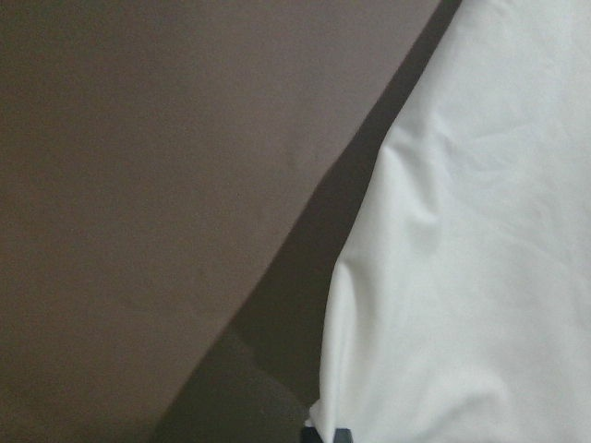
The camera sees the spot at (70, 92) at a depth of 191mm.
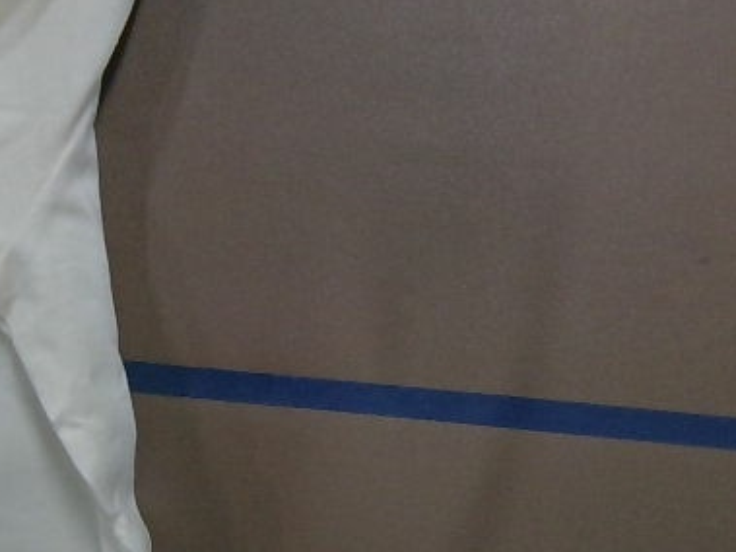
The camera sees the spot at (564, 263) at a depth of 284mm.
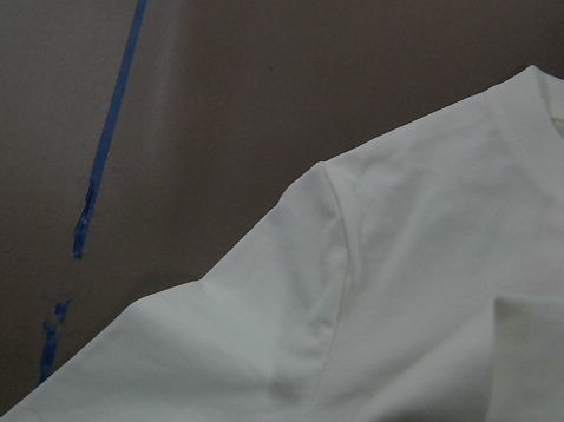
The camera sees the spot at (373, 77) at a depth of 336mm.
